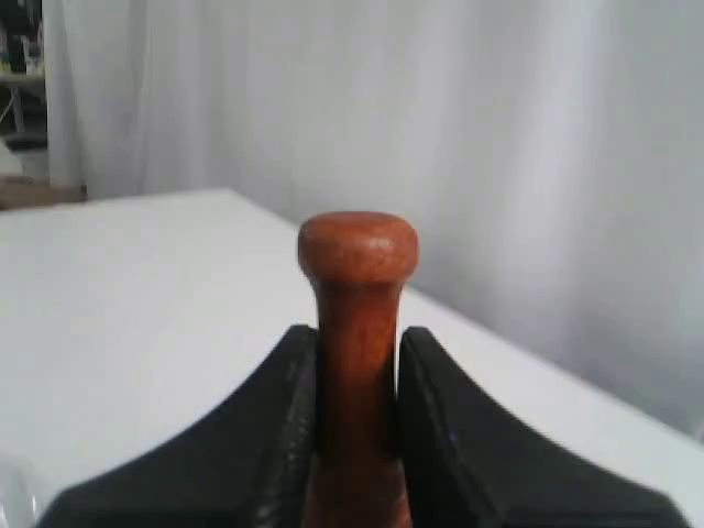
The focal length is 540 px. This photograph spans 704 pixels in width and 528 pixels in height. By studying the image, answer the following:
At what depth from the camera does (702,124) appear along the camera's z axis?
45.4 cm

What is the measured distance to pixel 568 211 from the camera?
22.01 inches

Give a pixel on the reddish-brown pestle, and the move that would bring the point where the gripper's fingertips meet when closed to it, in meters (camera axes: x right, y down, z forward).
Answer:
(359,331), offset (0.000, -0.016, -0.014)

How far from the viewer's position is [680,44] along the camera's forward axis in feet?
1.491

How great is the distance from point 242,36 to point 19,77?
2.312 meters

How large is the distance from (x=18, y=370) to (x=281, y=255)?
1.140 feet

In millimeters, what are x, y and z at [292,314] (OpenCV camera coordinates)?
(-64, 79, 591)

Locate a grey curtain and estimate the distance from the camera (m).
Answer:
[440,131], 0.662 m

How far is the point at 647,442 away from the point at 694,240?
179 millimetres

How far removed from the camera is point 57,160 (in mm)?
2438

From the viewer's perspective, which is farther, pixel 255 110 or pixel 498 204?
pixel 255 110

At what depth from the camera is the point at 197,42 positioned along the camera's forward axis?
1.137 m

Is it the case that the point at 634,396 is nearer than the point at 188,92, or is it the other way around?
the point at 634,396

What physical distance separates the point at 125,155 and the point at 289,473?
177.3 cm

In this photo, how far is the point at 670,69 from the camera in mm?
464

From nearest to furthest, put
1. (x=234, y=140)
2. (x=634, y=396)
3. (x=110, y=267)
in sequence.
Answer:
1. (x=634, y=396)
2. (x=110, y=267)
3. (x=234, y=140)

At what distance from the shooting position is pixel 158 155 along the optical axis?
1.441m

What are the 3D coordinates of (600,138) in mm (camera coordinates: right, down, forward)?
(237, -99, 520)

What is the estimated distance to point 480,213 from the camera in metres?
0.641
